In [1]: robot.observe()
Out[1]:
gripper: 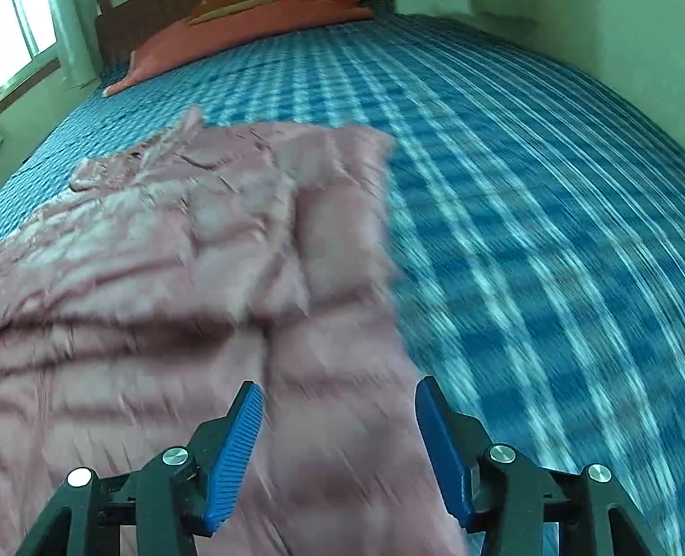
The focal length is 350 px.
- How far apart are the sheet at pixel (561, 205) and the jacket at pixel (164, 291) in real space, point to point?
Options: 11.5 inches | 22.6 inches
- 11.5 inches
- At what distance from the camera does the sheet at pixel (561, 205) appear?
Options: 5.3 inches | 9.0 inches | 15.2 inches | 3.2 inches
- 9.0 inches
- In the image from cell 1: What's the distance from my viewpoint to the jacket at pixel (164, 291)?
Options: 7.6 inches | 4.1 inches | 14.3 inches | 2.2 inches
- 7.6 inches
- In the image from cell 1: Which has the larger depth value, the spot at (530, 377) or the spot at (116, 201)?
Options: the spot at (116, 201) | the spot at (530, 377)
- the spot at (116, 201)
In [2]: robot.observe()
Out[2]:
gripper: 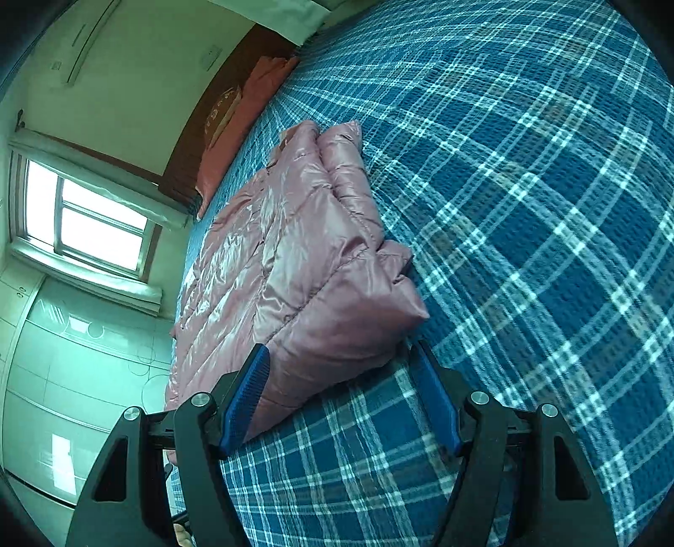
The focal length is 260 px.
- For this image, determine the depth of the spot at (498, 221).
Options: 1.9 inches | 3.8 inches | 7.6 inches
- 3.8 inches
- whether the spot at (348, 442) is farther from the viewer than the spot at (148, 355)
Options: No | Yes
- No
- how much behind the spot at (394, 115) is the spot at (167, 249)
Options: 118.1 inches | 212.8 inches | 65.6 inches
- 65.6 inches
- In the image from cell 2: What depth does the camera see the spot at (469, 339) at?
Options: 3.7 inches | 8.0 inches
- 3.7 inches
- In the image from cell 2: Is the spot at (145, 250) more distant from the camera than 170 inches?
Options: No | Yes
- No
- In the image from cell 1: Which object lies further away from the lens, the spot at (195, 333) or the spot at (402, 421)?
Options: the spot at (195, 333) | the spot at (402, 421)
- the spot at (195, 333)
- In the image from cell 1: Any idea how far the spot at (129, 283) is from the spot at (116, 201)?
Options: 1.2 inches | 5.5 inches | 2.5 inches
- 5.5 inches
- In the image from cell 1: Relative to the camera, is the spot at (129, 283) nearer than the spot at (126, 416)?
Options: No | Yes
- No
